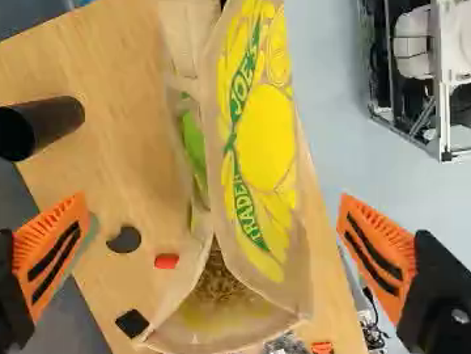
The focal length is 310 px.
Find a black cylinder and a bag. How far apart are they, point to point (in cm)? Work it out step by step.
Black cylinder: at (18, 131), depth ≈ 54.0 cm
Bag: at (259, 240), depth ≈ 40.6 cm
Gap across the image ≈ 42.1 cm
Depth gap = 54.0 - 40.6 = 13.4 cm
Straight-line distance = √(gap across the image² + depth gap²) = √(42.1² + 13.4²) = 44.2 cm
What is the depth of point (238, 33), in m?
0.348
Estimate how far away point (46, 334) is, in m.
0.667
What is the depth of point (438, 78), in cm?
68.7
